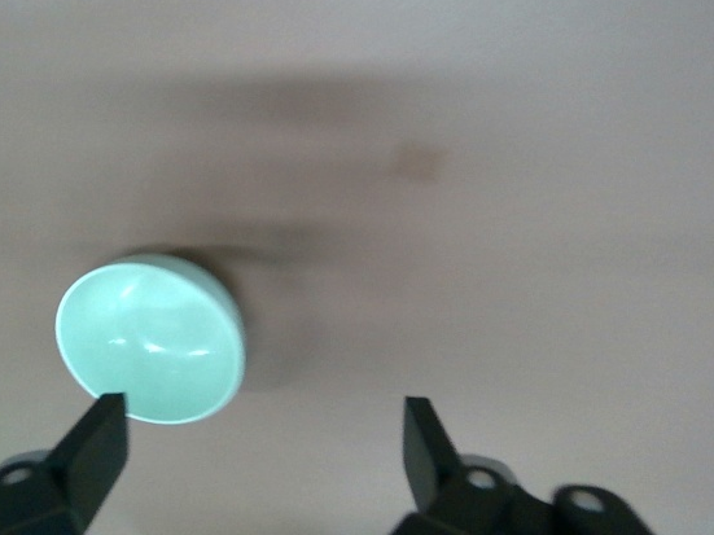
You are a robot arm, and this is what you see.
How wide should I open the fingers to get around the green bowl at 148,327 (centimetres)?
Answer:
13.1 centimetres.
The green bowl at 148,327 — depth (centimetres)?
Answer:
38.5 centimetres.
